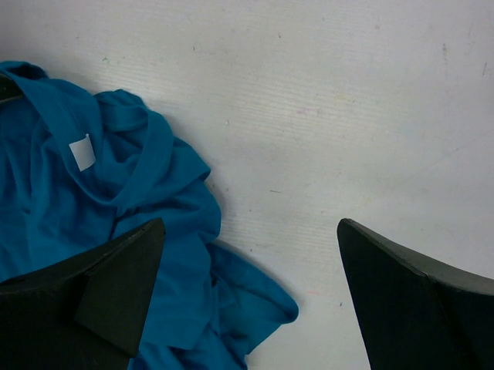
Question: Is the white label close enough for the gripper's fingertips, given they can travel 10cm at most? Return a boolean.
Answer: False

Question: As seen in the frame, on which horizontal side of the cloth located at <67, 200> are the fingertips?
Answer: Right.

